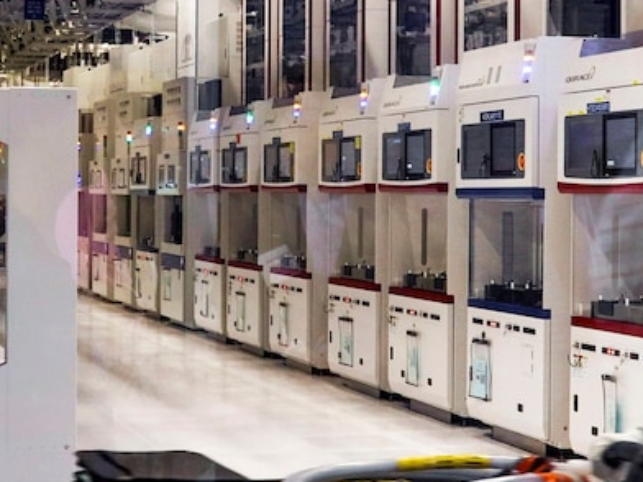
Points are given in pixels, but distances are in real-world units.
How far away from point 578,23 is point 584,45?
586mm

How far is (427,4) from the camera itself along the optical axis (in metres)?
9.23

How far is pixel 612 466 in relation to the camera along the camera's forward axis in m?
2.09

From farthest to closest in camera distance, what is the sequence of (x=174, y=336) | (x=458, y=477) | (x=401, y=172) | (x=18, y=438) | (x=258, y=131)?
(x=174, y=336)
(x=258, y=131)
(x=401, y=172)
(x=18, y=438)
(x=458, y=477)

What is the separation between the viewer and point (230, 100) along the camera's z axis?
12337 mm

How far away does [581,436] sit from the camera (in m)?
6.61

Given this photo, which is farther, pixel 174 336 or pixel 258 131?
pixel 174 336

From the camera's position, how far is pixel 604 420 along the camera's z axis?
6.44 metres

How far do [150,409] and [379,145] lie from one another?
211 cm

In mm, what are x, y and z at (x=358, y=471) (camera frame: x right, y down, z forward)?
(58, 357, 2460)

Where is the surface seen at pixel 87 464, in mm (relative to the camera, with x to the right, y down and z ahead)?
(-336, 322, 2304)

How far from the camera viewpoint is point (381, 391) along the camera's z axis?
9.36 metres

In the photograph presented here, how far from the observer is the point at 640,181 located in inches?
235

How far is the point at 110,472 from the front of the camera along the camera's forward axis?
2282 millimetres

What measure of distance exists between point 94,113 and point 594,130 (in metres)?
10.5

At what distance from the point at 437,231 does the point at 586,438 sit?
269cm

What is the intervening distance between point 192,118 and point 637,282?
683 cm

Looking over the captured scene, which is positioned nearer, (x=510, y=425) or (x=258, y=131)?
(x=510, y=425)

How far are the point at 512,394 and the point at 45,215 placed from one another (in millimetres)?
3836

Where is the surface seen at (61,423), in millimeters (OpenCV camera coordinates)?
(-644, 453, 3963)

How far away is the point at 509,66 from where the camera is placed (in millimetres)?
7286

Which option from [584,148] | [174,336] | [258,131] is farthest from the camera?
[174,336]
